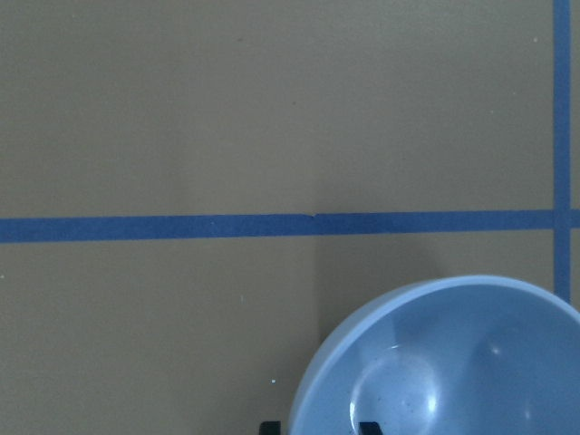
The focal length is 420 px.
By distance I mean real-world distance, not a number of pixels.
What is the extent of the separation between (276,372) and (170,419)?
0.164 feet

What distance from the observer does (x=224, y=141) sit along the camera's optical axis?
0.605ft

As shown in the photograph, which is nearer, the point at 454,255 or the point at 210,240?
the point at 210,240

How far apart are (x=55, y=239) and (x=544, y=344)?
0.686 ft

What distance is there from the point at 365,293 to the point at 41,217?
0.145 m

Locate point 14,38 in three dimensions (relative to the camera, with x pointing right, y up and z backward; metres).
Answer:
(-0.111, 0.073, -0.168)

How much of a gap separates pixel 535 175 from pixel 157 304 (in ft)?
0.635

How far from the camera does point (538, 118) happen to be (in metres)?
0.213

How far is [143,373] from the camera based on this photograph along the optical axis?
18.1 cm

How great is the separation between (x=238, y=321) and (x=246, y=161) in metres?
0.071

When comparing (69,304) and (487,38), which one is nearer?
(69,304)

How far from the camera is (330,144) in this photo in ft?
0.634

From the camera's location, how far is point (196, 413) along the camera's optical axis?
0.609 feet

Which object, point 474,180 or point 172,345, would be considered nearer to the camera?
point 172,345

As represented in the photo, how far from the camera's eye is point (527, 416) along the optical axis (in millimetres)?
181

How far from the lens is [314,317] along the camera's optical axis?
0.194m

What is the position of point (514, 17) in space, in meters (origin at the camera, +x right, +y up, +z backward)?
(0.112, 0.101, -0.209)

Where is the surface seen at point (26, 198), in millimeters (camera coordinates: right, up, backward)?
(-107, 8, -171)

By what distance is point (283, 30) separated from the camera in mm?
188

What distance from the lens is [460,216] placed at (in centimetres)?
20.6

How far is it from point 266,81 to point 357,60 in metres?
0.044
